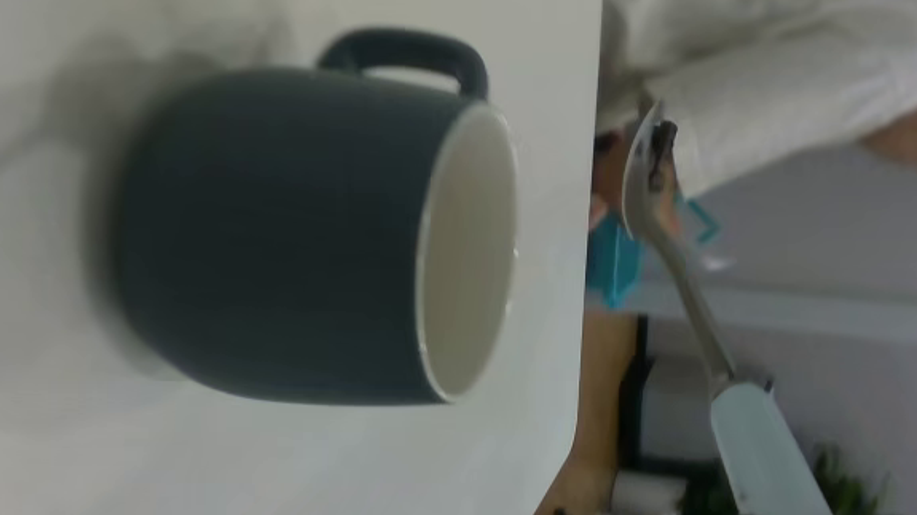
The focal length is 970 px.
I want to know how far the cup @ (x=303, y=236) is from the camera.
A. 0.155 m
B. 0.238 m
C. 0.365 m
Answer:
B.
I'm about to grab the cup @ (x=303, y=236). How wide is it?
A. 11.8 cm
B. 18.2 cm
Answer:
A.
